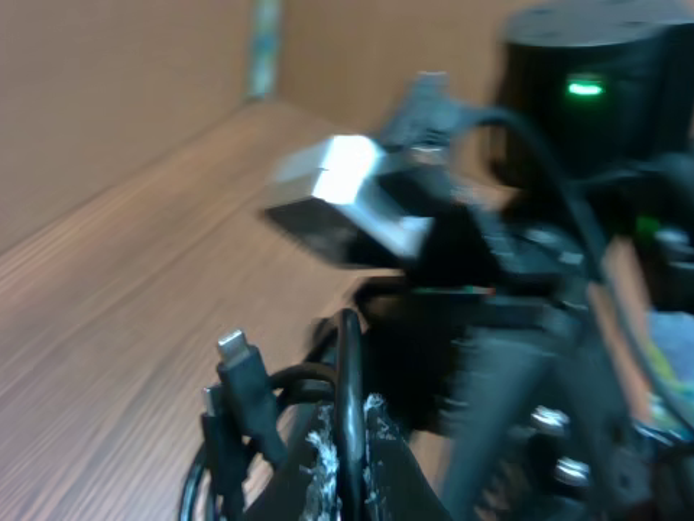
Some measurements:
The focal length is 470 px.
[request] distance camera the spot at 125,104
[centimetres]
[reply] 65.6 centimetres
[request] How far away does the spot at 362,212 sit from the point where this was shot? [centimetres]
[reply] 13.7 centimetres
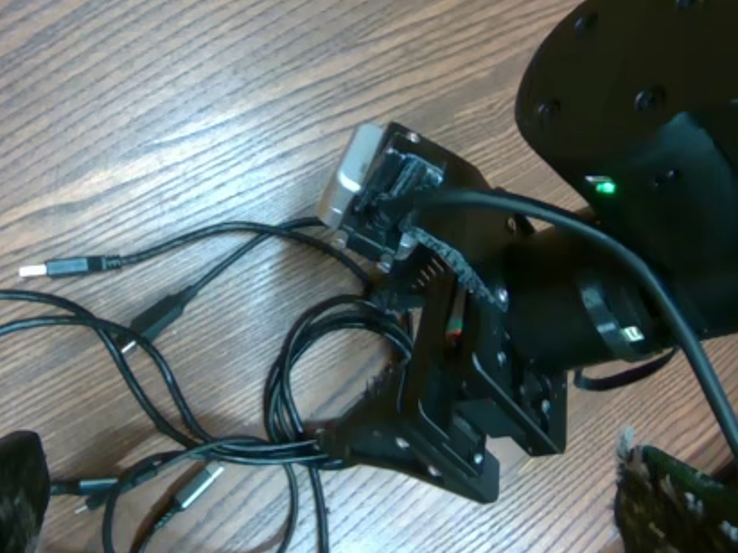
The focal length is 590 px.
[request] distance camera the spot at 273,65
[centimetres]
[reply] 33.6 centimetres
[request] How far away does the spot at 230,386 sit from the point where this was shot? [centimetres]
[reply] 32.2 centimetres
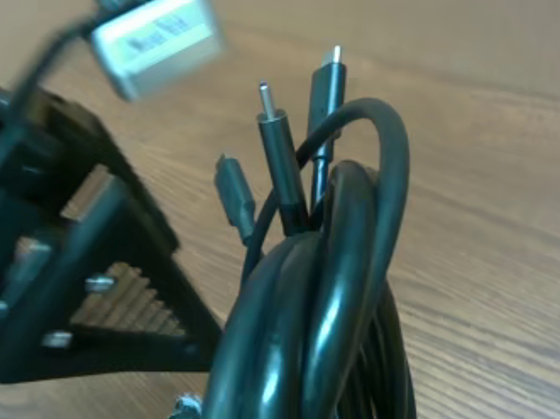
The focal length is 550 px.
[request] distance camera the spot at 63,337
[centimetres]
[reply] 15.3 centimetres
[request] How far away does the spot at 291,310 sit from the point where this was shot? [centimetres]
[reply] 7.8 centimetres
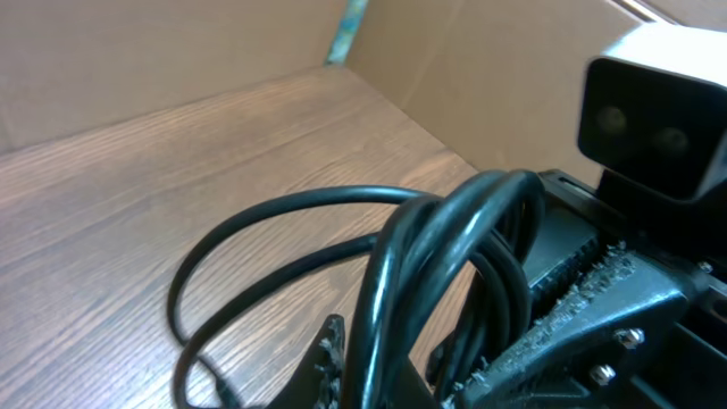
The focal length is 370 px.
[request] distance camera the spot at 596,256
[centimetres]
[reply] 13.5 centimetres
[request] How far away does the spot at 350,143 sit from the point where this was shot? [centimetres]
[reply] 79.8 centimetres
